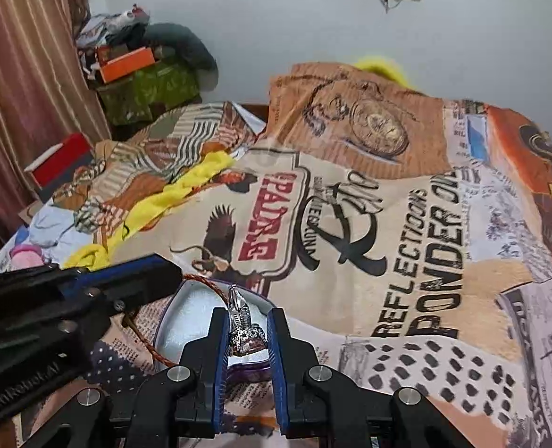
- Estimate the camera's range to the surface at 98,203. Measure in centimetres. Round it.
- About 67 centimetres
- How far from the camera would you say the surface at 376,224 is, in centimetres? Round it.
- About 29 centimetres
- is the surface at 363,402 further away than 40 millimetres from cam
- Yes
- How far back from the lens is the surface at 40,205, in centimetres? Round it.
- About 93 centimetres
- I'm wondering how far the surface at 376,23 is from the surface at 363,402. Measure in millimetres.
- About 1426 millimetres
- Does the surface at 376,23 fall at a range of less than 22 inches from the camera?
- No
